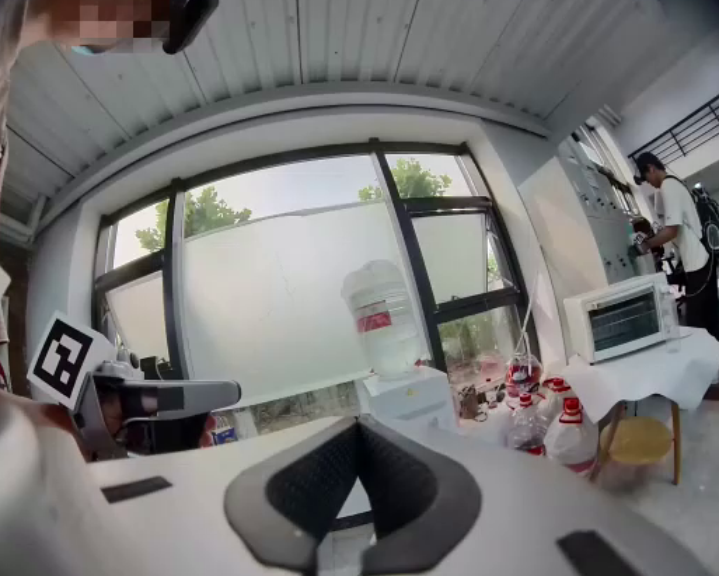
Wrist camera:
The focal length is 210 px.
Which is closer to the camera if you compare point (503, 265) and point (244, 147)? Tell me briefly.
The closer one is point (244, 147).
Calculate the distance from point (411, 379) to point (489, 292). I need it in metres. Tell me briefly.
Straight line: 1.14 m.
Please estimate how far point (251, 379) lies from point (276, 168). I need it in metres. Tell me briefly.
1.60 m or so.
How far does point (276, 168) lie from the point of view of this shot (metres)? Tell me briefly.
The camera is 1.58 m from point (276, 168).
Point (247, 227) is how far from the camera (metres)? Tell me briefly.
It's 1.43 m away.
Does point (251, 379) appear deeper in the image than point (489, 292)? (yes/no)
No.
